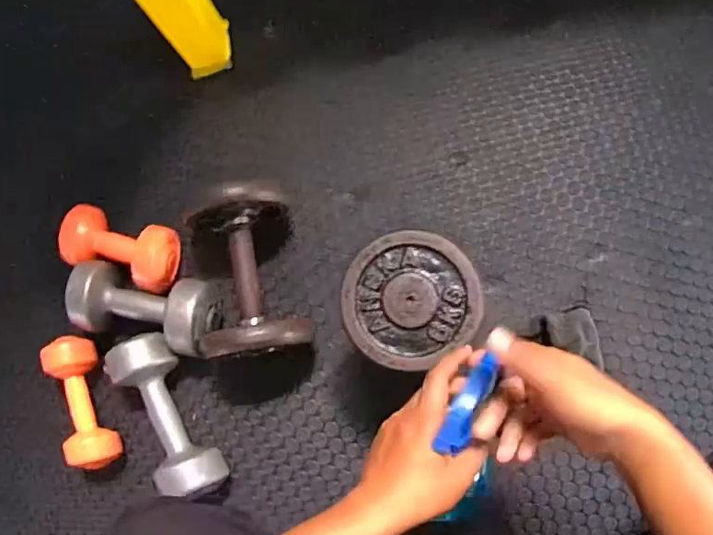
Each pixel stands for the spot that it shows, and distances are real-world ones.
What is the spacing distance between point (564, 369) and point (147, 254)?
524 millimetres

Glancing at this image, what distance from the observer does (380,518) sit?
15.63 inches

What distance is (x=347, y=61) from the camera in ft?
2.524

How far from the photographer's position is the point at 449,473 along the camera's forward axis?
424mm

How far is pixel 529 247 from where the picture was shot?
70.1cm

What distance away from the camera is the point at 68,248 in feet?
2.292

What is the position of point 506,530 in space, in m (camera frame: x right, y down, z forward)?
(0.176, 0.344, 0.658)

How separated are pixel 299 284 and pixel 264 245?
69mm

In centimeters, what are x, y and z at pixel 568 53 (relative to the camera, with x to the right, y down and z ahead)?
(29.5, -30.0, 72.1)

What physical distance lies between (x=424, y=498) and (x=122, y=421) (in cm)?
52.0

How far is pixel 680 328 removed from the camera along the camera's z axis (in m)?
0.652

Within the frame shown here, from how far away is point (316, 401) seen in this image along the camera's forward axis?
721mm

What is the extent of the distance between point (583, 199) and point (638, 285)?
13.7 centimetres

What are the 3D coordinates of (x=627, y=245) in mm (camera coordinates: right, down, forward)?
(353, -23, 685)

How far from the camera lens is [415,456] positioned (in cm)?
42.0

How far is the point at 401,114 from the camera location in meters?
0.753
